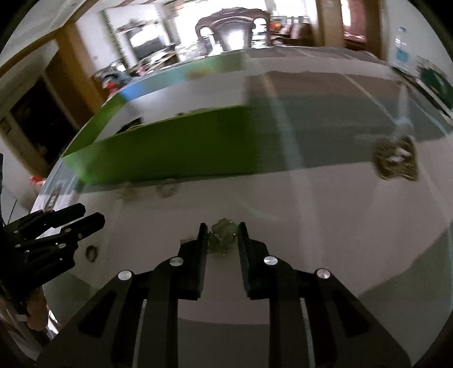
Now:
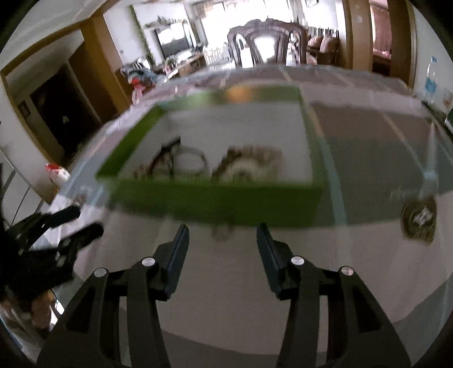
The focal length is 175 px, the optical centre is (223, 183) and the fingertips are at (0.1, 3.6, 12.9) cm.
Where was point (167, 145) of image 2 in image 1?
[127, 124]
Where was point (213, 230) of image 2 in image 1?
[159, 188]
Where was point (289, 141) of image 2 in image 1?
[241, 103]
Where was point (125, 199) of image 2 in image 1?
[92, 180]
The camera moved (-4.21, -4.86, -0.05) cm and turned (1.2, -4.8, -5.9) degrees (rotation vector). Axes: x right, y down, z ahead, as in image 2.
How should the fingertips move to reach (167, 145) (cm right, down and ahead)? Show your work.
Match in image 1: (127, 124)
Lens distortion: too large to triangulate
Depth by eye: about 28.0 cm
Right of the camera: about -9.5 cm
Down from the camera: about -6.6 cm
From the fingertips = (right, down, depth) - fingertips = (-9.5, -6.6, 28.0) - (0.1, 3.6, 12.9) = (-9.6, -10.2, 15.1) cm
Between the fingers? no
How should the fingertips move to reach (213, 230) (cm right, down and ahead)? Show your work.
Match in image 1: (159, 188)
Lens distortion: small
Corrected for the turn = (159, 188) rotated by (-1.2, 4.8, 5.9) degrees = (175, 186)
Parallax in y = 186 - 230 = -44 px
Pixels from centre = 186 - 183 = 3 px
Depth = (focal length * move down - pixels from centre * move ahead) / parallax = (175 * (-4.86) - 3 * (-0.05)) / (-44) = (-850.5 - (-0.15)) / (-44) = -850.35 / (-44) = 19.3 cm
Right of the camera = (x - centre x) * depth / focal length = (213 - 223) * 19.3 / 175 = -1.1 cm
Down from the camera = (y - centre y) * depth / focal length = (230 - 183) * 19.3 / 175 = 5.2 cm
From the fingertips = (right, down, depth) - fingertips = (-1.1, 5.2, 19.3) - (0.1, 3.6, 12.9) = (-1.2, 1.6, 6.4) cm
Between the fingers? no
